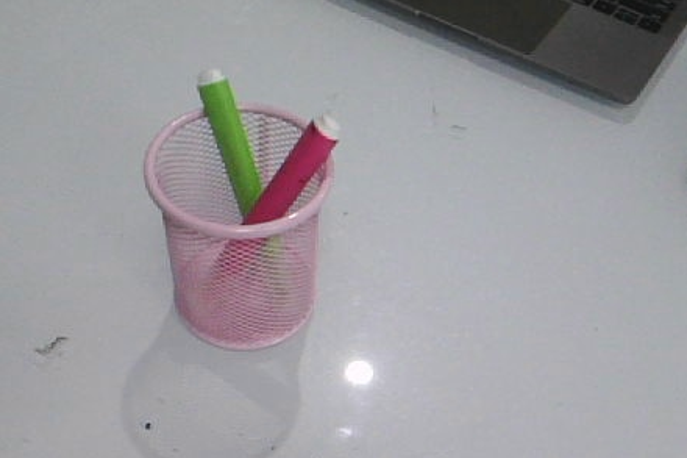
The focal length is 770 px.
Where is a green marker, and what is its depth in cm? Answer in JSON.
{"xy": [214, 88], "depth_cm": 35.6}
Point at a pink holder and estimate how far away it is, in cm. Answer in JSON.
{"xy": [245, 277], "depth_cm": 37.3}
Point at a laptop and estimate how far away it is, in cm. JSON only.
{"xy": [606, 38], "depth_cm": 58.9}
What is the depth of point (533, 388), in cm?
41.8
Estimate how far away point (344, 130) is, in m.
0.53
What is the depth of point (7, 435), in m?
0.39
